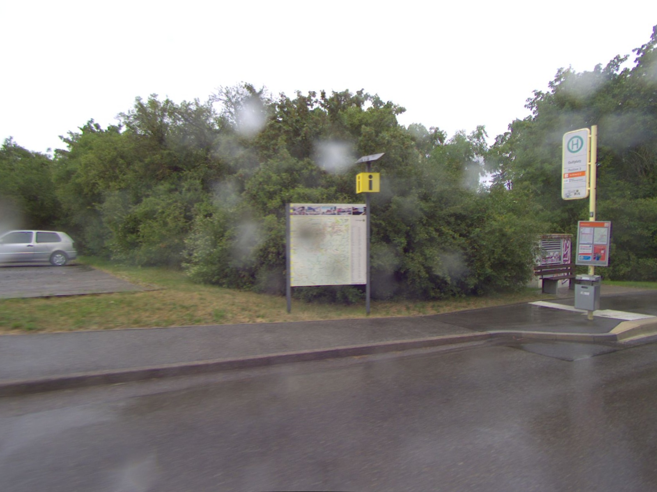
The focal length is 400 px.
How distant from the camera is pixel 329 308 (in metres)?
8.32

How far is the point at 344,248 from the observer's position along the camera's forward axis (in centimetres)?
783

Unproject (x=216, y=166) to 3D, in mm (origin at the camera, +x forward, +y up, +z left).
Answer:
(15527, 2967, 4369)

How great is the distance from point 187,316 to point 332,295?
11.6 feet

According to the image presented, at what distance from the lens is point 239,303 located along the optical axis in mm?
7482

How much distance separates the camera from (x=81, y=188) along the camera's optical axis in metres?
18.0

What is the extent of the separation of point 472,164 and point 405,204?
5969mm

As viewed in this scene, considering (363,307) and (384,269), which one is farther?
(384,269)

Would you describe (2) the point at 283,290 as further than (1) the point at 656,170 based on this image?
No

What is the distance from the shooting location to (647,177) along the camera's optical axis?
2302 centimetres

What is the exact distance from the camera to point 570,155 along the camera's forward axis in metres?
8.50

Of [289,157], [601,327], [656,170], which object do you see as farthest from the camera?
[656,170]

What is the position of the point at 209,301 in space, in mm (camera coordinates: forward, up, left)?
(7361, -989, 2205)

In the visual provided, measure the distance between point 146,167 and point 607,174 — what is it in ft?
85.0

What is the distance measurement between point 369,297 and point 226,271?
336cm

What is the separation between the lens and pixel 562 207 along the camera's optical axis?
22.7 m

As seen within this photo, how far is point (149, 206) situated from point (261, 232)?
6.52m

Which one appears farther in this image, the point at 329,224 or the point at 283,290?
the point at 283,290

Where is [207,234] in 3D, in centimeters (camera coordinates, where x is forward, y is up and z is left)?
(951, 25, 290)

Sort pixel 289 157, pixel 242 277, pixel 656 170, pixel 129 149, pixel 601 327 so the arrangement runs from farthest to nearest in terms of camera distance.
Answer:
pixel 656 170, pixel 129 149, pixel 289 157, pixel 242 277, pixel 601 327

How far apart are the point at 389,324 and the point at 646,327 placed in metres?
4.91

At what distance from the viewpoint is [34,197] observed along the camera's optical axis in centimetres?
2331

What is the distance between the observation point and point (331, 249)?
7.77 m
